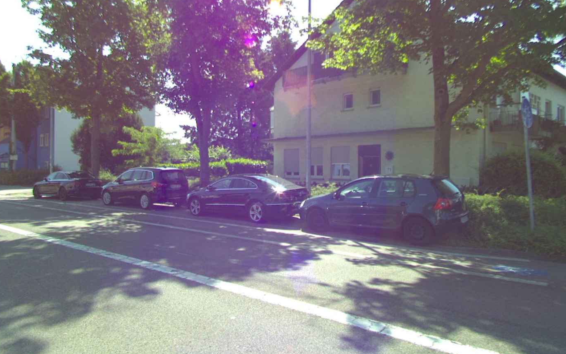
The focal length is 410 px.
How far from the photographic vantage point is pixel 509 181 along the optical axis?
14.0 meters

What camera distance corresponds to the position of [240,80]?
17.3 metres

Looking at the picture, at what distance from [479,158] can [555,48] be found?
27.1 feet

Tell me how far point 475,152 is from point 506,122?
343cm

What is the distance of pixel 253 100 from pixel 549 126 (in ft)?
78.2

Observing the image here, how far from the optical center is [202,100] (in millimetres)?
16493

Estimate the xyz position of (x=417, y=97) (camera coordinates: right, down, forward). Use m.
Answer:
(6.07, -3.52, 19.03)

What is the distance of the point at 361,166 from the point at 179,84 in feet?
32.9

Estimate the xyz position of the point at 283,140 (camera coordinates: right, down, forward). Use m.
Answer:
(0.01, -2.04, 23.40)

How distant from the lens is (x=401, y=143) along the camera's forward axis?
19653mm

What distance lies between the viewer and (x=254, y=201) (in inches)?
485

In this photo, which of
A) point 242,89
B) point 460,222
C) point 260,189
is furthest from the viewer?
point 242,89

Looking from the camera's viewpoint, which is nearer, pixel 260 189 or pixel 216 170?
pixel 260 189

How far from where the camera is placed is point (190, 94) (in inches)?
652

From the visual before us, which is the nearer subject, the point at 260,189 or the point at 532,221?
the point at 532,221

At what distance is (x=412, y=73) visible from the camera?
19165 millimetres

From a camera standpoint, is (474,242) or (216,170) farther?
(216,170)

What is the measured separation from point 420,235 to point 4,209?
46.7 ft

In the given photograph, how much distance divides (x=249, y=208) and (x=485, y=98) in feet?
24.7

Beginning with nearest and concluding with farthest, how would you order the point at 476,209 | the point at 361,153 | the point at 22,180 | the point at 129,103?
the point at 476,209 → the point at 361,153 → the point at 129,103 → the point at 22,180

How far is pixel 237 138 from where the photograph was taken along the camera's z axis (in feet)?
131

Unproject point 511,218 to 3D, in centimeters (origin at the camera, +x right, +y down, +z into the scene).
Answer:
(527, 92, 999)

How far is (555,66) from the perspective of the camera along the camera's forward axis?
10792mm
